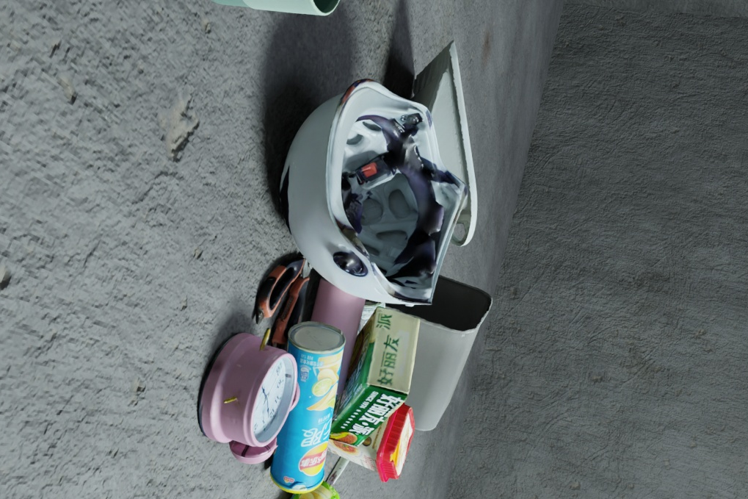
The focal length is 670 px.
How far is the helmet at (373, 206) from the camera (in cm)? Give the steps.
Opposite edges: (407, 98), (341, 291)
Actual span across the line of sight ≈ 23.1 cm
Apparent span = √((407 - 341)² + (291 - 98)²) = 204 px
Depth = focal length × actual span / apparent span = 670 × 23.1 / 204 = 75.9 cm
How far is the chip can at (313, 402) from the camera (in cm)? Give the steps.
Opposite edges: (319, 323), (294, 494)
Actual span across the line of sight ≈ 21.4 cm
Apparent span = √((319 - 294)² + (494 - 323)²) = 173 px
Depth = focal length × actual span / apparent span = 670 × 21.4 / 173 = 82.9 cm
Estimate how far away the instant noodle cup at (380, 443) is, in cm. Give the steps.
Opposite edges: (328, 443), (411, 442)
Actual span across the line of sight ≈ 13.4 cm
Apparent span = √((411 - 328)² + (443 - 442)²) = 83 px
Depth = focal length × actual span / apparent span = 670 × 13.4 / 83 = 108.2 cm
